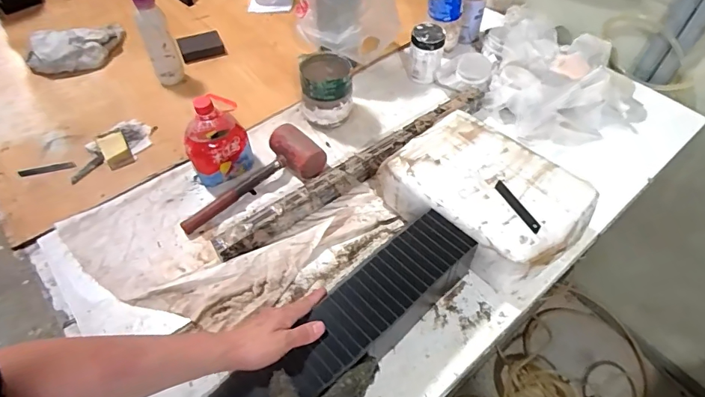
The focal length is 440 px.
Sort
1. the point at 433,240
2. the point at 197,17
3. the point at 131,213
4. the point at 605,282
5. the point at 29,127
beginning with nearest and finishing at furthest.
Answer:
1. the point at 433,240
2. the point at 131,213
3. the point at 29,127
4. the point at 197,17
5. the point at 605,282

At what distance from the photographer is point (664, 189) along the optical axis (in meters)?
1.074

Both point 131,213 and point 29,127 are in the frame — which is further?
point 29,127

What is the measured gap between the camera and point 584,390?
4.363 ft

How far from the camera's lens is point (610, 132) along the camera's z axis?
0.898m

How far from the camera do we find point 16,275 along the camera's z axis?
1.585 meters

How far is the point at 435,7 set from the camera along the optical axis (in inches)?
37.60

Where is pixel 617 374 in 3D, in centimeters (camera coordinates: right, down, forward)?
(78.8, 52.1, 132.1)

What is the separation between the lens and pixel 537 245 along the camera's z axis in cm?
61.4

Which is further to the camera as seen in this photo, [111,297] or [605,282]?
[605,282]

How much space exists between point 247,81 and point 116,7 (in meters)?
0.500

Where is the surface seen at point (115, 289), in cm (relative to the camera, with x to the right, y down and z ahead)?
(-36.7, 14.1, 68.9)

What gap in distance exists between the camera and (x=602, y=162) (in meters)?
0.828

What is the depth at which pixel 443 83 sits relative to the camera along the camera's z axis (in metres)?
0.957

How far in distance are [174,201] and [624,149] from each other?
2.785 feet

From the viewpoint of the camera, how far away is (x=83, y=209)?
2.516 ft

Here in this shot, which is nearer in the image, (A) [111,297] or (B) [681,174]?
(A) [111,297]

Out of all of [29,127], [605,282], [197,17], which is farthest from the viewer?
[605,282]

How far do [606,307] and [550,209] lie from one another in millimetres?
991

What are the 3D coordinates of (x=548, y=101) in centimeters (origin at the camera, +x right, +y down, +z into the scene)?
(37.7, -18.7, 85.6)

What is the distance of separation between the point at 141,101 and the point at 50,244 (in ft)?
1.130

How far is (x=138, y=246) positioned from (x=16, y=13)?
0.849 meters

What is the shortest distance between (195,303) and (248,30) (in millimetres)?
705
